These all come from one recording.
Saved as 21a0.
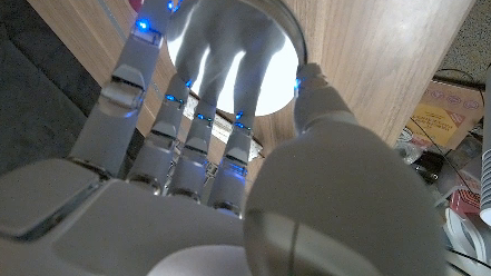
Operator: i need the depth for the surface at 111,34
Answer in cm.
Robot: about 46.1 cm
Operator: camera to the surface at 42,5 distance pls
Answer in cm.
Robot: about 48.5 cm
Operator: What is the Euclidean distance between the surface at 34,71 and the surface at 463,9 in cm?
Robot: about 83.7 cm
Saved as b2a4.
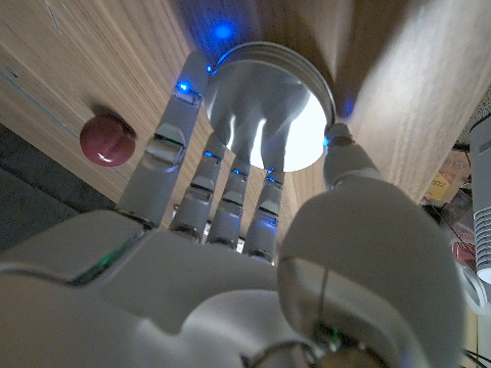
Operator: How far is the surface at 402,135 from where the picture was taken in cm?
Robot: about 14.0 cm
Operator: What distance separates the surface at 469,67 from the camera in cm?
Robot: about 9.8 cm
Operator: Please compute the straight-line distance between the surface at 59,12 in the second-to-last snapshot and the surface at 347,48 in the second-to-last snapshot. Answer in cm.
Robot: about 55.6 cm
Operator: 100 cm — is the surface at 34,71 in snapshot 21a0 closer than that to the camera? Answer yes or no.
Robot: yes
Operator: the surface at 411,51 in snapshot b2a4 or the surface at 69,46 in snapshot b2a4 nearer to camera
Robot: the surface at 411,51 in snapshot b2a4
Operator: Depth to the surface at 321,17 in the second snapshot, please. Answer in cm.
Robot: about 11.0 cm
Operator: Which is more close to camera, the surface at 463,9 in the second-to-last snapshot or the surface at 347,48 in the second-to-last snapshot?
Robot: the surface at 463,9 in the second-to-last snapshot
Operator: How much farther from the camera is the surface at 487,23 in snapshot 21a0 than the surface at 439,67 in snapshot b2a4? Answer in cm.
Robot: 88.9 cm
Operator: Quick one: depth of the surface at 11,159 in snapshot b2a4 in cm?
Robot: about 59.5 cm
